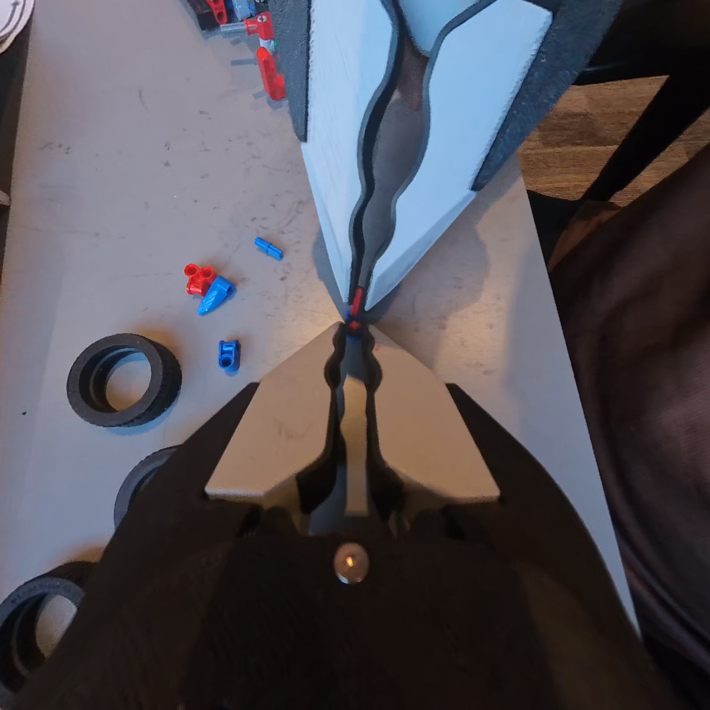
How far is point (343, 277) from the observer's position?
12.9 cm

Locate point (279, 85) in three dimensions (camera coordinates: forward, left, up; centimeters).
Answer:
(18.2, 4.6, 16.5)

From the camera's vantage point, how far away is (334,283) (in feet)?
0.529

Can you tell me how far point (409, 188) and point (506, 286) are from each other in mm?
91

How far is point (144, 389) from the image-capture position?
14.5 centimetres

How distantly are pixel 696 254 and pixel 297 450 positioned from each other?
197mm

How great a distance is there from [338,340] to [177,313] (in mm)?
94

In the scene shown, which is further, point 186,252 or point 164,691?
point 186,252

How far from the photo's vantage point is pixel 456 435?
0.078m

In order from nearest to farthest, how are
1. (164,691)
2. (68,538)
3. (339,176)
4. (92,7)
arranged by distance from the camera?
(164,691) < (339,176) < (68,538) < (92,7)

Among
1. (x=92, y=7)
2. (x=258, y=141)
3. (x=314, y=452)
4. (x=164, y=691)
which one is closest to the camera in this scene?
(x=164, y=691)

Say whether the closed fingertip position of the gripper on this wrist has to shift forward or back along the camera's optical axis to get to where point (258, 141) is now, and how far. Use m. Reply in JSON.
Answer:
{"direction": "forward", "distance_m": 0.030}

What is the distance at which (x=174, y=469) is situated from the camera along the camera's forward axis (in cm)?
6.9

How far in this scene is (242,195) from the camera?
0.567 feet

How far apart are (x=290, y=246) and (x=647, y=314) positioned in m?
0.187

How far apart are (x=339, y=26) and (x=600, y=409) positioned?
0.198 m

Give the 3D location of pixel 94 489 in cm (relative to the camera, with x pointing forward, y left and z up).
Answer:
(13.4, 11.7, -6.1)

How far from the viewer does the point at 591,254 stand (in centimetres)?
19.8

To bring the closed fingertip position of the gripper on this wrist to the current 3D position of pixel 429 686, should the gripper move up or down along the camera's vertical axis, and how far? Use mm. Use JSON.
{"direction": "down", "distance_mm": 57}

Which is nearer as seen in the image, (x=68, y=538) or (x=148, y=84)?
(x=68, y=538)

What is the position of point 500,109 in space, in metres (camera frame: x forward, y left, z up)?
(0.085, -0.042, 0.070)

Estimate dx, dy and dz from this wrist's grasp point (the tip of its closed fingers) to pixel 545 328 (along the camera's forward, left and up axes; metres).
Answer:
(0.005, -0.101, -0.001)

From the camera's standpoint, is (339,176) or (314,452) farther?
(339,176)

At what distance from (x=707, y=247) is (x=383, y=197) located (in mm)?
155

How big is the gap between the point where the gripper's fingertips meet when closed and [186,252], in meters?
0.102

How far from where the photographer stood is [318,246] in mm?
166

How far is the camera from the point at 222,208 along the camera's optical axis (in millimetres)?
170
